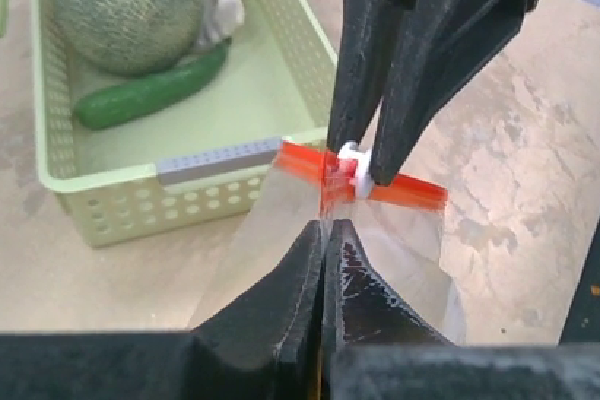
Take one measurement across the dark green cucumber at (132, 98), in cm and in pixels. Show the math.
Physical span ≈ 13.4 cm
Opposite edges: (77, 120), (224, 63)
Apparent span = √((224 - 77)² + (120 - 63)²) = 158 px
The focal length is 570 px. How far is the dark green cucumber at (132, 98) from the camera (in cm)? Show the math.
Depth = focal length × physical span / apparent span = 570 × 13.4 / 158 = 48.3 cm
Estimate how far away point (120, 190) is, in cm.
34.8
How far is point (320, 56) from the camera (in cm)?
45.3
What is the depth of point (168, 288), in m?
0.38
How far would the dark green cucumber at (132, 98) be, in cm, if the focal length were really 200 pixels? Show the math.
Depth = focal length × physical span / apparent span = 200 × 13.4 / 158 = 17.0 cm
